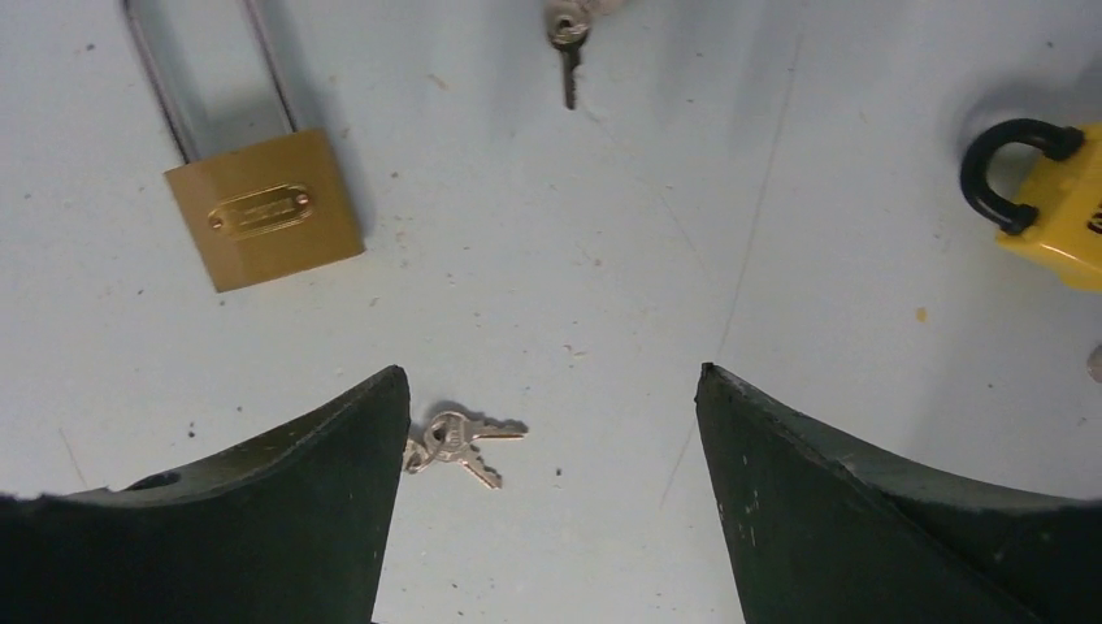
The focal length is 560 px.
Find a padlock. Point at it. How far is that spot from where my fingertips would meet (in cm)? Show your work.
Where the fingertips would meet: at (553, 378), depth ≈ 14.9 cm
Padlock: at (1050, 221), depth ≈ 17.6 cm
Ahead = object depth - fingertip depth = 17.6 - 14.9 = 2.7 cm
Right of the fingertips ≈ 15.8 cm
Down from the fingertips ≈ -4.7 cm
Distance = √(ahead² + right² + down²) = √(2.7² + 15.8² + (-4.7)²) = 16.7 cm
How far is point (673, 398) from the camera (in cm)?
22.5
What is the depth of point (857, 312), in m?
0.212
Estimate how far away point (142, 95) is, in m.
0.194
